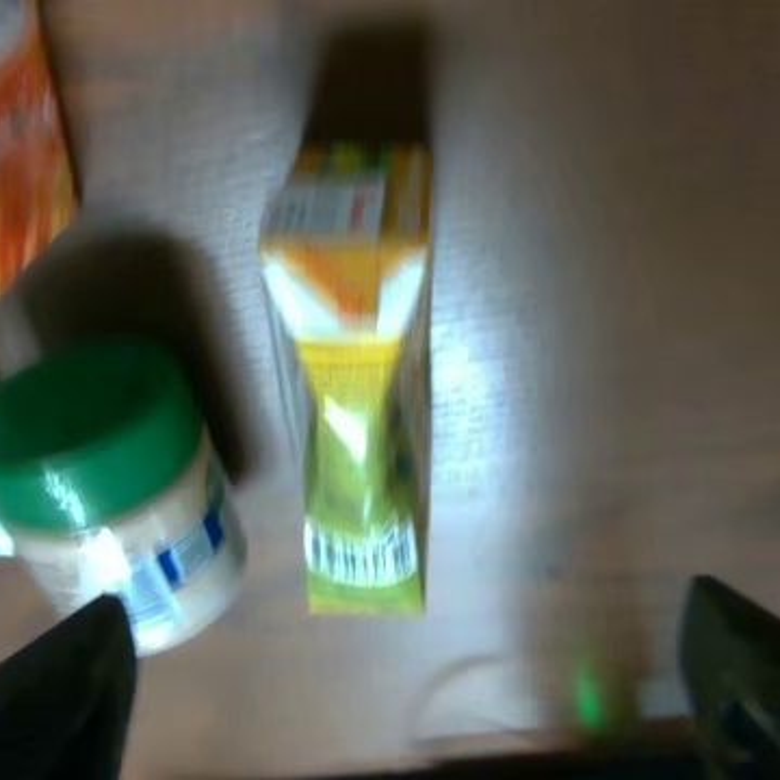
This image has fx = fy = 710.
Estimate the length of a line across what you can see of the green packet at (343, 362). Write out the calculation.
True size: about 13.4 cm
Opposite edges: (341, 611), (346, 143)
Apparent size = sqrt((346 - 341)^2 + (611 - 143)^2) = 468 px
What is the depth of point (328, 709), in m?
0.366
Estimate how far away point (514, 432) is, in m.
0.251
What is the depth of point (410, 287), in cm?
15.4
